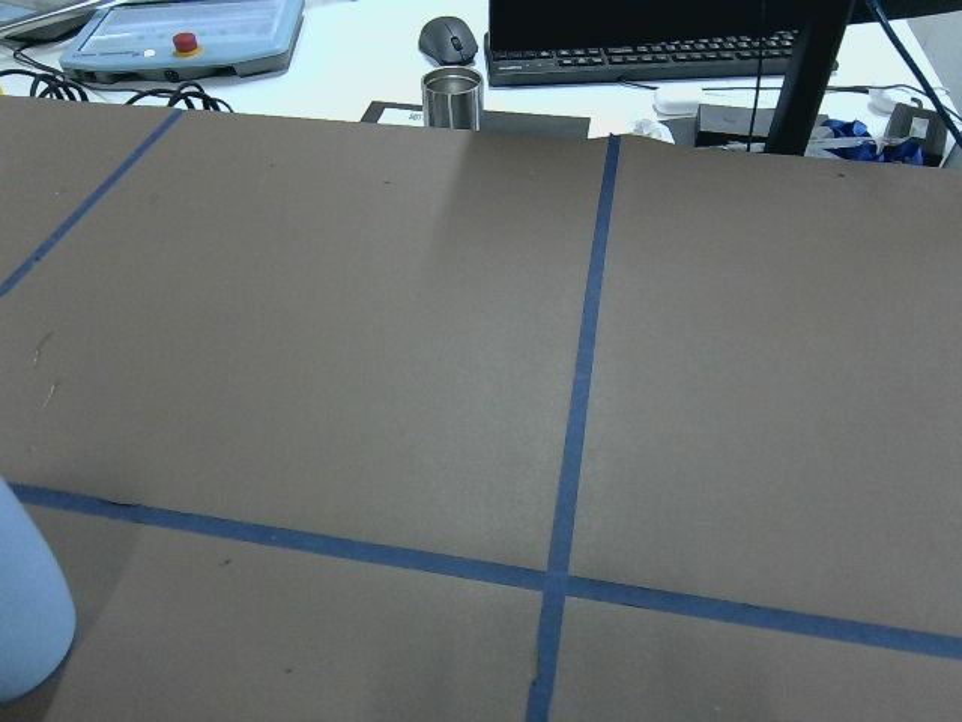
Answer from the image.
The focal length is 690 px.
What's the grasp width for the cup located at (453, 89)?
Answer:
54 mm
